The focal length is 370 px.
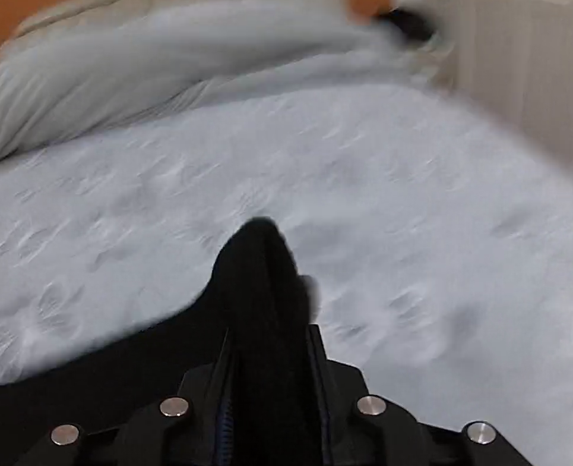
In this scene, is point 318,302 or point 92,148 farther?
point 92,148

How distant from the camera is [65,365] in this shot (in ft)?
0.854

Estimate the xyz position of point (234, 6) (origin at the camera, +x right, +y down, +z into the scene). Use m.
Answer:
(-0.172, -0.786, 1.087)

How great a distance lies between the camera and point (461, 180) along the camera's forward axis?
444 mm

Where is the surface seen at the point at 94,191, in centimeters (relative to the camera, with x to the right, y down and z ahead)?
(-30.7, -6.7, 52.7)

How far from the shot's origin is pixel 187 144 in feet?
2.079

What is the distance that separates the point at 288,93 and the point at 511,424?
80.0 cm

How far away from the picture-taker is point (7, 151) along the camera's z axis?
0.770m

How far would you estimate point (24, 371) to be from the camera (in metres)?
0.258

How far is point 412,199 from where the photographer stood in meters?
0.418

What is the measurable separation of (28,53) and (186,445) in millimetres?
1033

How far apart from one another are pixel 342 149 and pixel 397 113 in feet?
0.660

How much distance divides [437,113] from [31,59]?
96.3cm

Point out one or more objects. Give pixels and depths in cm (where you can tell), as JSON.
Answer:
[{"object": "black pants", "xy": [263, 271]}, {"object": "bed sheet", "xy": [453, 211], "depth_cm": 39.2}]

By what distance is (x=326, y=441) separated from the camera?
2.78 inches

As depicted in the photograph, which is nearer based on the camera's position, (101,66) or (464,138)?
(464,138)

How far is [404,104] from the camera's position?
0.701 metres

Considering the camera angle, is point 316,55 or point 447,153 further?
point 316,55
